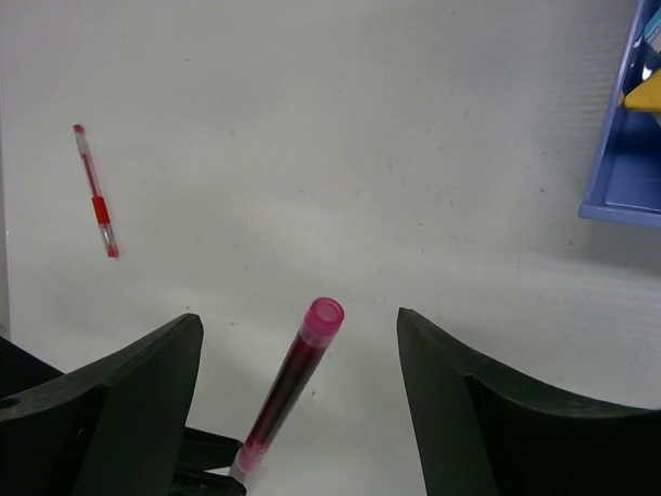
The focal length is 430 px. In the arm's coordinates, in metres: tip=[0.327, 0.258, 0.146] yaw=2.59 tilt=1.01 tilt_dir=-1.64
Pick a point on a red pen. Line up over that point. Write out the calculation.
Red pen: pixel (97, 201)
Where the gripper would land: (430, 292)
Offset right in the picture ≈ -0.343 m
Offset up in the picture ≈ 0.078 m
Picture right, in the arm's axes = (cos(yaw), sin(yaw)) = (cos(2.59), sin(2.59)) = (-0.852, 0.524)
Picture up, in the arm's axes = (-sin(yaw), cos(yaw)) = (-0.524, -0.852)
Move = offset right * picture right + offset up * picture up = -0.343 * (-0.852, 0.524) + 0.078 * (-0.524, -0.852) = (0.251, -0.246) m
New position = tip + move = (0.327, 0.258) + (0.251, -0.246) = (0.578, 0.012) m
Length of the move = sqrt(0.251^2 + (-0.246)^2) = 0.351 m
Lined up already (within 0.02 m)? 0.351 >= 0.02, so no
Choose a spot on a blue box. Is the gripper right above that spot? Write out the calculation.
Blue box: pixel (623, 190)
Where the gripper would land: (430, 292)
Offset right in the picture ≈ 0.090 m
Offset up in the picture ≈ 0.048 m
Picture right, in the arm's axes = (cos(yaw), sin(yaw)) = (cos(2.59), sin(2.59)) = (-0.852, 0.524)
Picture up, in the arm's axes = (-sin(yaw), cos(yaw)) = (-0.524, -0.852)
Move = offset right * picture right + offset up * picture up = 0.090 * (-0.852, 0.524) + 0.048 * (-0.524, -0.852) = (-0.102, 0.006) m
New position = tip + move = (0.327, 0.258) + (-0.102, 0.006) = (0.225, 0.264) m
Length of the move = sqrt((-0.102)^2 + 0.006^2) = 0.102 m
Lined up (within 0.02 m)? 0.102 >= 0.02, so no
